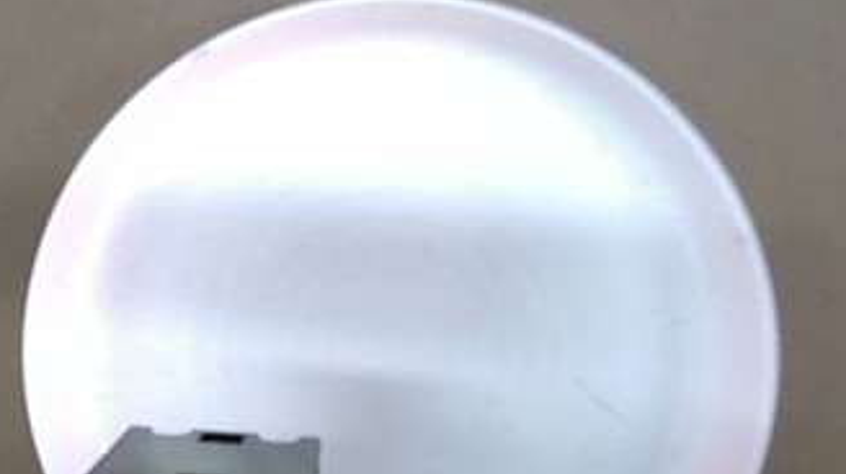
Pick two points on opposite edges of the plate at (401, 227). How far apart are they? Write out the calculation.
Real size ≈ 18.1 cm
Edges: (75, 170), (762, 460)
Size in the image = √((762 - 75)² + (460 - 170)²) = 746 px
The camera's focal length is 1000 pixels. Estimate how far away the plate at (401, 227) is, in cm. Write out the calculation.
Distance from the camera = focal length × real size / size in the image = 1000 × 18.1 / 746 = 24.3 cm
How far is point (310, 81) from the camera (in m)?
0.249
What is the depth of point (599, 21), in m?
0.249
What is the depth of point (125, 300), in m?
0.262
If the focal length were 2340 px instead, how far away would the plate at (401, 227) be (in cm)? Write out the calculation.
Distance from the camera = focal length × real size / size in the image = 2340 × 18.1 / 746 = 56.8 cm
